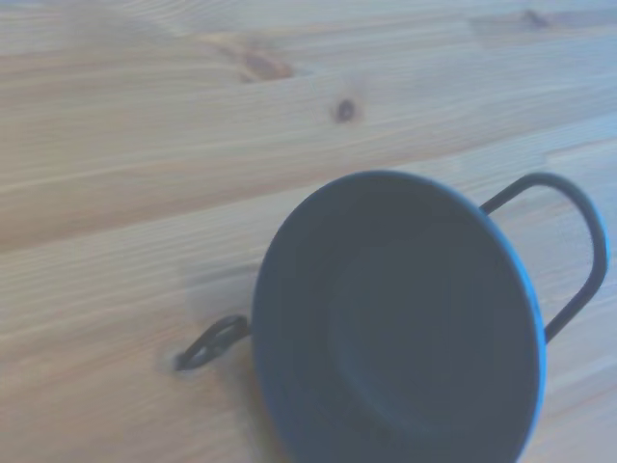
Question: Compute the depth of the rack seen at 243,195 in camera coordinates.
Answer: I don't see the rack anywhere in the frame.

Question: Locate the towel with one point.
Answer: I'd need a view that shows the towel, and this one doesn't.

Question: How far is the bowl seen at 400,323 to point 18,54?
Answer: 10.3 inches

